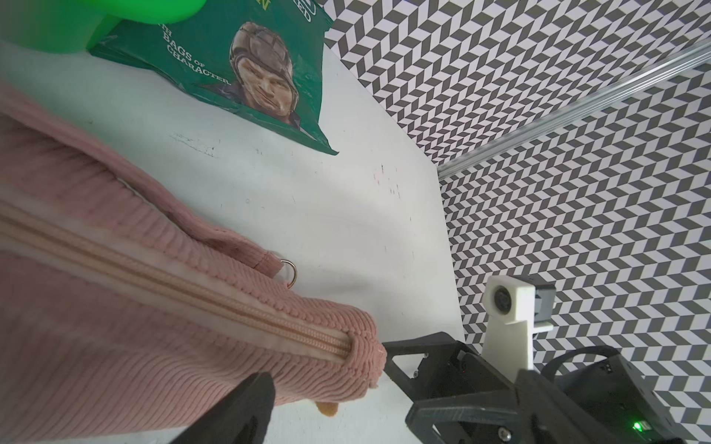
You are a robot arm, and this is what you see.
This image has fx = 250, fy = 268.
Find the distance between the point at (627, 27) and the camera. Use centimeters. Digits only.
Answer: 50.9
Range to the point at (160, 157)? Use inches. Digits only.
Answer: 7.7
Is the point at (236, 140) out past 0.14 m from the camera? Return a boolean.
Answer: True
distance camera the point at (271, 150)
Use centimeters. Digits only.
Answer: 29.4
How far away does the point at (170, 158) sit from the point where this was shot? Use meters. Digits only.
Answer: 0.202
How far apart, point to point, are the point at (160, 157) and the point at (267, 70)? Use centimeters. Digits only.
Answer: 14.8
